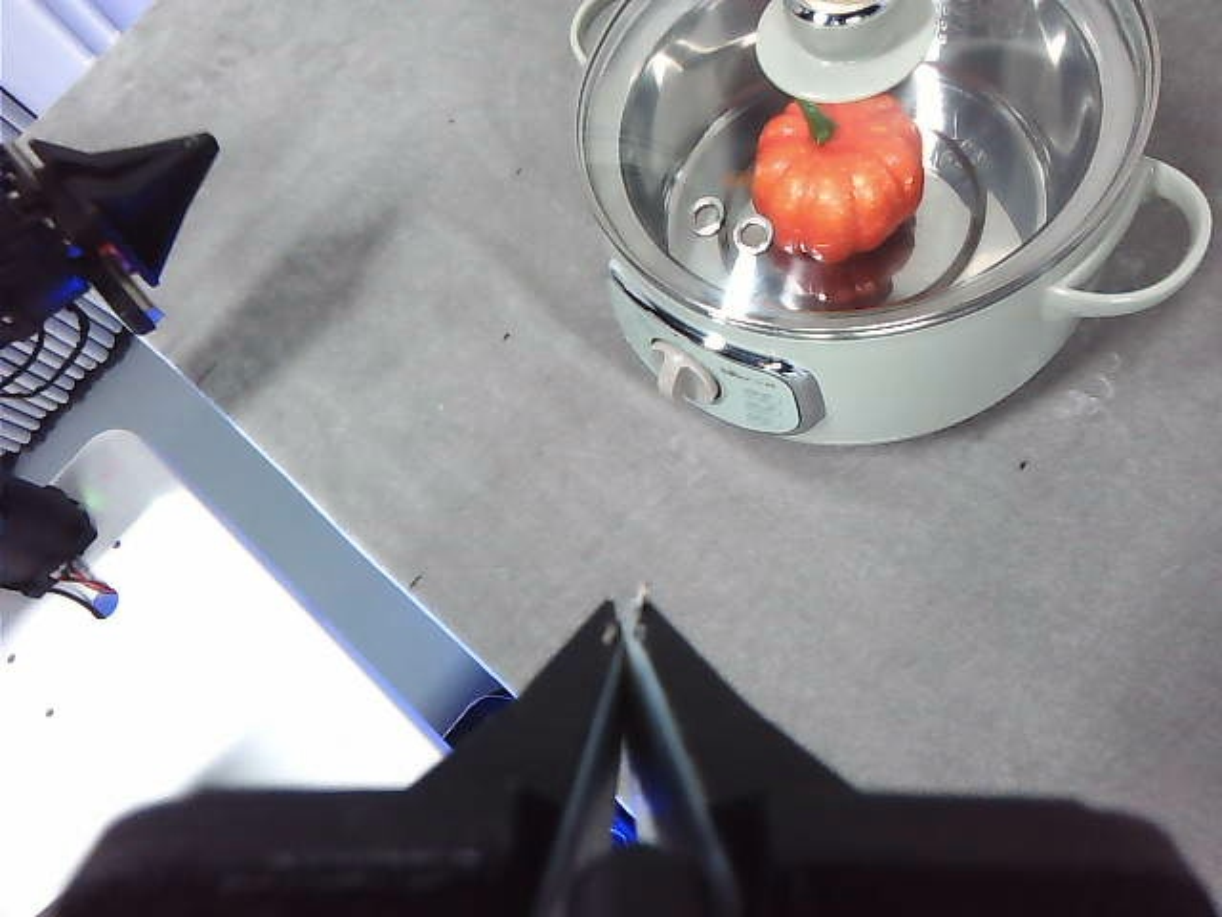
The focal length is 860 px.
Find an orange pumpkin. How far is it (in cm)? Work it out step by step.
Location: (837, 182)
Edge pixels: (752, 187), (923, 174)
Span in the image = √((923 − 752)² + (187 − 174)²) = 171 px
Physical span ≈ 7.8 cm
Distance from the camera = focal length × physical span / span in the image = 860 × 7.8 / 171 = 39.2 cm
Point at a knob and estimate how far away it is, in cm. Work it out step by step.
Location: (684, 377)
Edge pixels: (651, 348), (708, 404)
Span in the image = √((708 − 651)² + (404 − 348)²) = 80 px
Physical span ≈ 3.8 cm
Distance from the camera = focal length × physical span / span in the image = 860 × 3.8 / 80 = 40.9 cm
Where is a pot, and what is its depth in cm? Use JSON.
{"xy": [1033, 94], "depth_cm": 41.2}
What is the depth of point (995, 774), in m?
0.389
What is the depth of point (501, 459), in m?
0.503
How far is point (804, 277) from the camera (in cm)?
44.5
